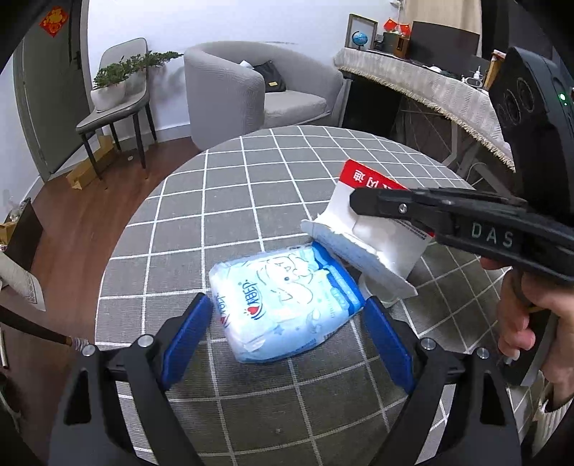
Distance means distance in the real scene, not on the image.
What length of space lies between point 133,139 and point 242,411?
5.589ft

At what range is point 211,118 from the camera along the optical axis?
0.79m

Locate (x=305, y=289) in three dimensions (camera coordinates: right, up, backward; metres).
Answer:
(0.010, -0.026, -0.106)

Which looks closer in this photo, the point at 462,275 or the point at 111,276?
the point at 111,276

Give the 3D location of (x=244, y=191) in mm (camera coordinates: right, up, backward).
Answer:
(-35, 39, -184)

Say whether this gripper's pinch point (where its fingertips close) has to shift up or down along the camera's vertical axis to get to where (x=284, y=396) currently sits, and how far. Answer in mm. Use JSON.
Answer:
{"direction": "down", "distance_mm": 45}

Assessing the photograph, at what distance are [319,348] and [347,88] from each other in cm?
148.8

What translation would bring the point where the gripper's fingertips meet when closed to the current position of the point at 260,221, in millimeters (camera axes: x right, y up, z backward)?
(-18, 47, -33)

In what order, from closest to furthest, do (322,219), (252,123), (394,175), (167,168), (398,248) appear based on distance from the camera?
(398,248) < (322,219) < (394,175) < (252,123) < (167,168)

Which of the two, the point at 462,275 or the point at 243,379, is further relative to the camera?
the point at 462,275

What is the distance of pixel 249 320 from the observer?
9.6 cm

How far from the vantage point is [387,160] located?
25.4 cm

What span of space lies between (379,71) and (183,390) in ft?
4.59

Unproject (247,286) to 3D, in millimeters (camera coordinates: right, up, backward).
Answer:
(-18, -24, -105)

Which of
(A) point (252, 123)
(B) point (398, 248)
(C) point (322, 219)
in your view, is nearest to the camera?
(B) point (398, 248)

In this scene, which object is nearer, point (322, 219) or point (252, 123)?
point (322, 219)

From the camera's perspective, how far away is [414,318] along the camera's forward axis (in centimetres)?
12.0

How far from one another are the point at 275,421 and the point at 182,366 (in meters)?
0.05

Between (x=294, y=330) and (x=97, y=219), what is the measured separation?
118.2cm

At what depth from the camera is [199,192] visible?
7.06 inches

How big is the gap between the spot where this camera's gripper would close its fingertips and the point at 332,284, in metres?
0.03

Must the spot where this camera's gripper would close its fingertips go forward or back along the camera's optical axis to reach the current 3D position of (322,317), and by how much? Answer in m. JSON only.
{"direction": "back", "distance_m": 0.030}

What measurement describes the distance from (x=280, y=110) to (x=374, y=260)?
86.3 cm

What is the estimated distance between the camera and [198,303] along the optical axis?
0.327 feet

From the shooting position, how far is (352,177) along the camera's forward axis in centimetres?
12.2

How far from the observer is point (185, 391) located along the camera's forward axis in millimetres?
84

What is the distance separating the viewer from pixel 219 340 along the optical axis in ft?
0.35
